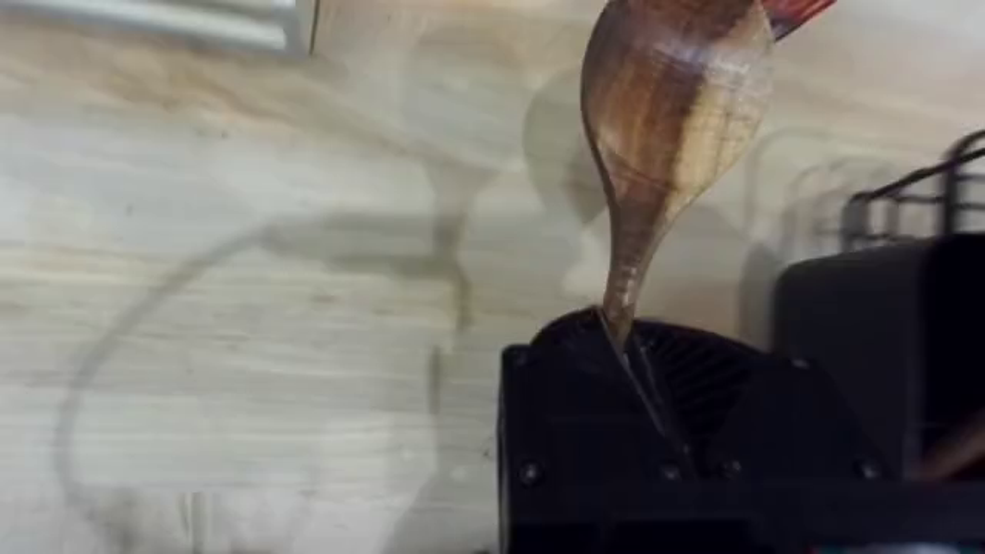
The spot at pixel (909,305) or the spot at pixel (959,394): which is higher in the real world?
The spot at pixel (909,305) is higher.
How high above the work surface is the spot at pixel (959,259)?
Its height is 101mm.
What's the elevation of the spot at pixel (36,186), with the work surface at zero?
It's 0mm up.
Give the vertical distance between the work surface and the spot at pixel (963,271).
Its height is 102mm.
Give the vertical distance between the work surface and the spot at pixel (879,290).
Its height is 107mm.
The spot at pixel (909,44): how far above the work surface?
Its height is 0mm.
